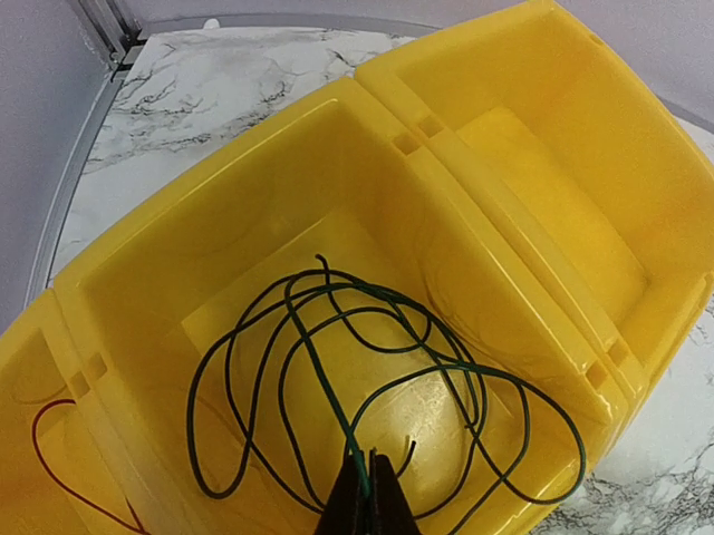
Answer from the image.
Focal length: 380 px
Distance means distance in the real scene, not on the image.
distance from the spot at [495, 278] to the spot at [600, 42]?
Answer:
0.135 metres.
Which is at less depth: the spot at [152, 222] or the spot at [600, 42]?
Answer:
The spot at [152, 222].
what is distance of the spot at [221, 200] to the camera
Answer:
0.113 metres.
Quick check: how far is the spot at [295, 489] from the spot at [191, 487]?
Answer:
0.078 metres.
camera to the spot at [495, 278] distance pls
Answer:
0.101 metres.
Between the spot at [221, 200] and the spot at [640, 320], what's the distance?
Answer:
0.203 metres.
